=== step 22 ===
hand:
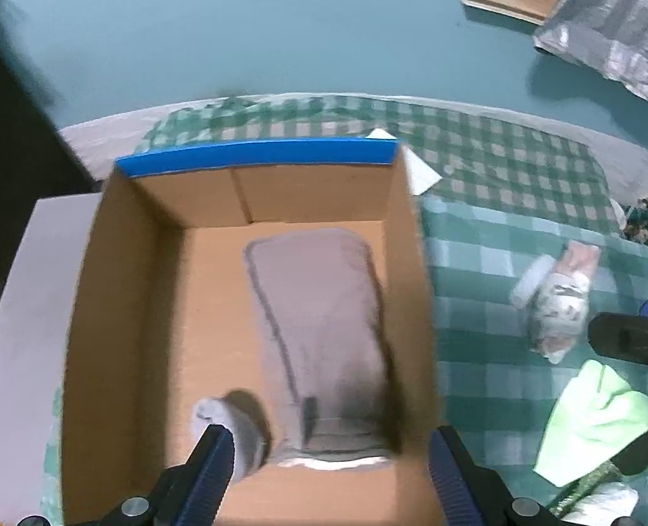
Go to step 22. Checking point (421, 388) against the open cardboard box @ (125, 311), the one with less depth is point (421, 388).
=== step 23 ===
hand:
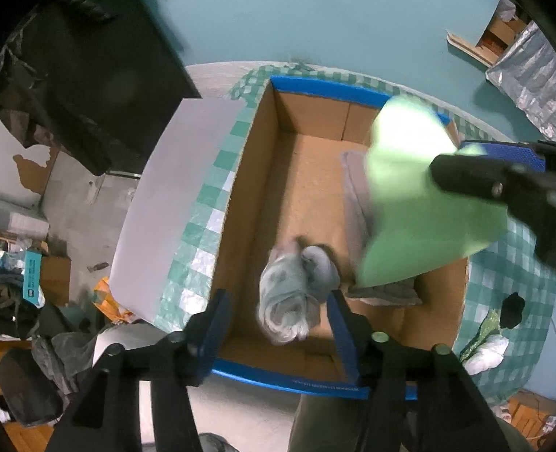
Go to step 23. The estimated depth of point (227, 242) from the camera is 0.190 m.
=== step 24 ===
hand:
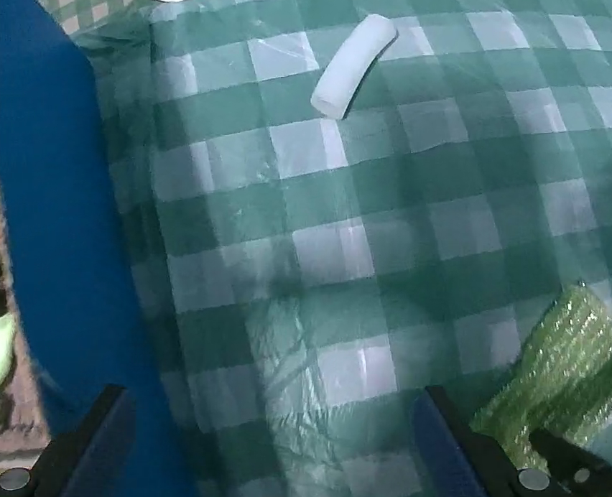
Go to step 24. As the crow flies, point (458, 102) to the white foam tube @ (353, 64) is 0.062 m.
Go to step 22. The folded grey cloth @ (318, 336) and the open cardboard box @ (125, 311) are 0.159 m apart.
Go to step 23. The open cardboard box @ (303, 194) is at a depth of 0.291 m.
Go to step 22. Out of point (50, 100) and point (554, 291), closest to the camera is point (554, 291).
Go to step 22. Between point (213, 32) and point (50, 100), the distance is 0.487 m.
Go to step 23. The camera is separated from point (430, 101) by 0.628 m.
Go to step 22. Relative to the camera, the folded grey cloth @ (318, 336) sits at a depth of 0.274 m.
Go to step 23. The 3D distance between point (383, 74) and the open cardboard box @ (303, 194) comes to 0.716 m.
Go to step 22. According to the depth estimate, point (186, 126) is 0.848 m from the camera.
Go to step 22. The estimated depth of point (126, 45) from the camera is 0.665 m.
